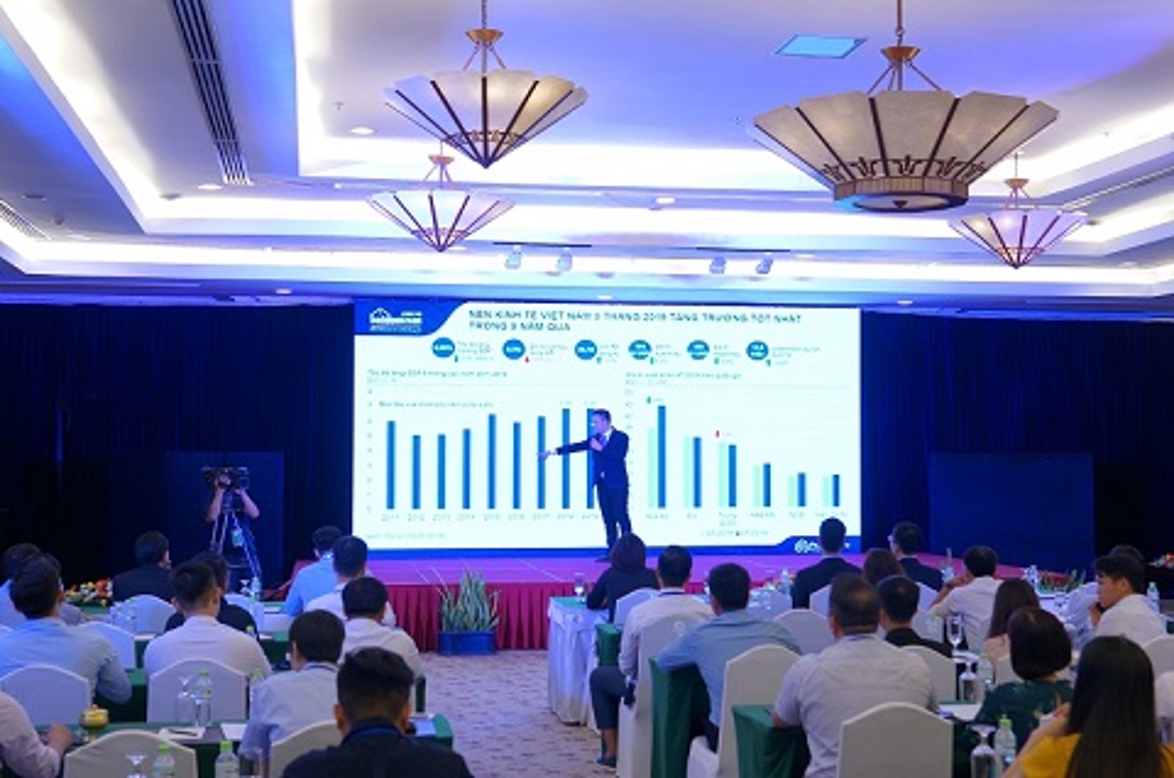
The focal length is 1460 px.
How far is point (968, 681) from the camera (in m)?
6.320
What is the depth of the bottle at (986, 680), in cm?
600.9
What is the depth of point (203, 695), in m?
5.465
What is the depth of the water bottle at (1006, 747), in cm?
485.7
